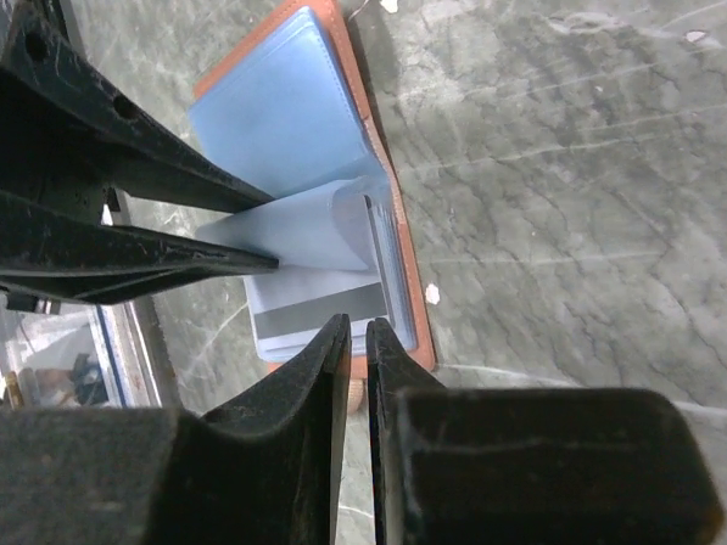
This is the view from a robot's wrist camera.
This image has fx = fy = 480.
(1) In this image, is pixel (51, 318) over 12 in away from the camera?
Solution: yes
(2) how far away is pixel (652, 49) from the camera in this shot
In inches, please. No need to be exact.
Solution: It's 5 in away.
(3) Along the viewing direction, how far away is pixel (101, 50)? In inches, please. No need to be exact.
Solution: Approximately 14 in.
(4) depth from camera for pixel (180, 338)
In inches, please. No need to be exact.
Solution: That's 13 in.
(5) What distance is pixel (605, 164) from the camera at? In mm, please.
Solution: Estimated at 136 mm.
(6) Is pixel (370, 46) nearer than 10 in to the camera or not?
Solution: yes
